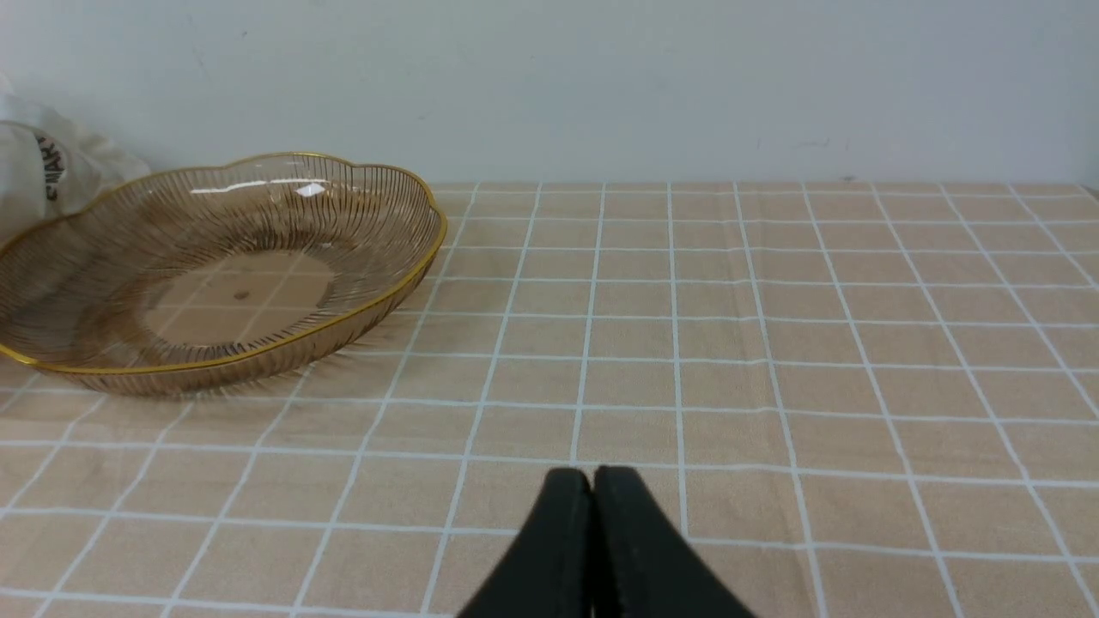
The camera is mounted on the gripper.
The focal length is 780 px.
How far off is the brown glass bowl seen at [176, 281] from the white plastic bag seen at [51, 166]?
11.8 cm.
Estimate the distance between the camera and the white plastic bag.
49.8 cm.
